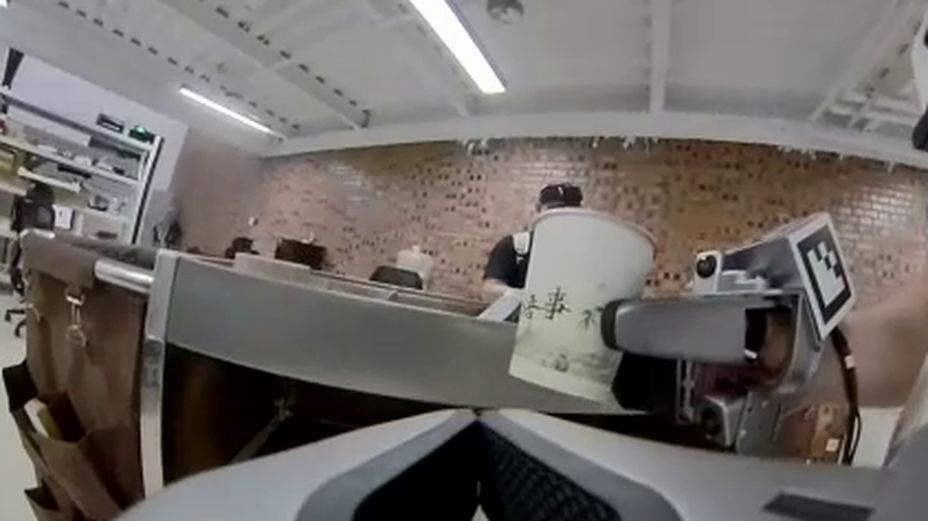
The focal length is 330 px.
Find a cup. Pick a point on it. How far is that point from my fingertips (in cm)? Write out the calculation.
Where the fingertips would meet: at (478, 402), depth ≈ 11.0 cm
Cup: at (590, 260), depth ≈ 15.2 cm
Forward = object depth − fingertip depth = 15.2 − 11.0 = 4.2 cm
Right of the fingertips ≈ 5.6 cm
Down from the fingertips ≈ -4.8 cm
Straight-line distance = √(forward² + right² + down²) = √(4.2² + 5.6² + (-4.8)²) = 8.5 cm
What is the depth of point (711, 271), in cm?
20.3
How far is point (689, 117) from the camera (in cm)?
200.7
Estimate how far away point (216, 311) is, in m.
0.243
